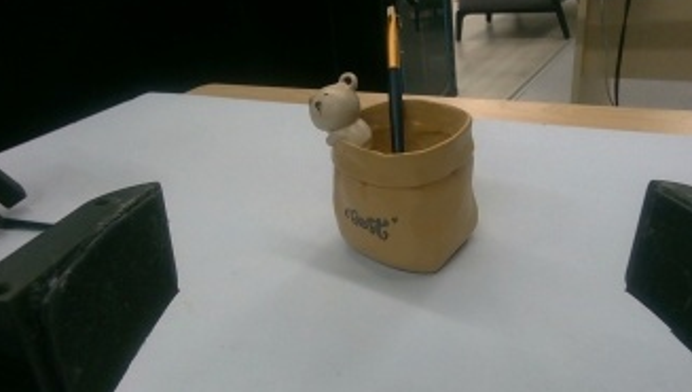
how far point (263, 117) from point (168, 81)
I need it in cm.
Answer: About 108.9cm
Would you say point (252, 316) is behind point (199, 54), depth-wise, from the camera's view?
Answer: No
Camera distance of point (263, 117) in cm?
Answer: About 54.5cm
